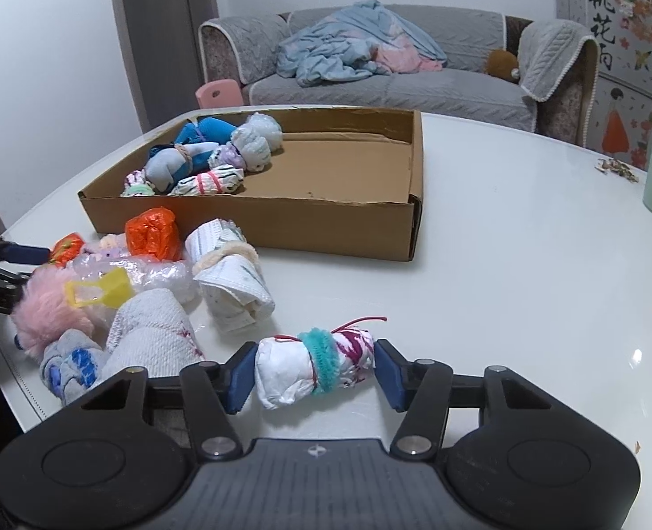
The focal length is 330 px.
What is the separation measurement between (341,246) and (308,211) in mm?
34

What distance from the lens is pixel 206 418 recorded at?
0.216 feet

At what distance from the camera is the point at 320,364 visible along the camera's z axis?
5.34 inches

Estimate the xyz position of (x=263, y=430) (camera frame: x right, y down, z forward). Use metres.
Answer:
(-0.030, 0.080, 0.144)

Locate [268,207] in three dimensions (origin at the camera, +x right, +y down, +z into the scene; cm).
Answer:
(-3.8, -3.9, 21.8)

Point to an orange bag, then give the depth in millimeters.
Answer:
(154, 234), 209 millimeters

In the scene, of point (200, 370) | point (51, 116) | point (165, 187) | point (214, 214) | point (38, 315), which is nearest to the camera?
point (200, 370)

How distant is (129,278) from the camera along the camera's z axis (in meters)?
0.178

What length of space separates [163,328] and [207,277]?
4.3 cm

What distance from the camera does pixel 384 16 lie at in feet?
4.248

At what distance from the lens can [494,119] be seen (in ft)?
3.268

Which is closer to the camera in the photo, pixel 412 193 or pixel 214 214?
pixel 412 193

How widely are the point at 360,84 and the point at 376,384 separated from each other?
1.269 m

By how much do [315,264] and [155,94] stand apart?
2.434 m

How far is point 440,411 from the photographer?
7.1 cm

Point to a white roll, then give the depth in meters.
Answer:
(234, 285), 0.165 meters

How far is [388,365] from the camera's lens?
0.394ft

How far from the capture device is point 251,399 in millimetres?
156

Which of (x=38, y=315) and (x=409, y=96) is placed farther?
(x=409, y=96)

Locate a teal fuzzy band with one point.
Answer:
[324,360]

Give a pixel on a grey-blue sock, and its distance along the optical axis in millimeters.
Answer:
(74, 370), 129 millimeters
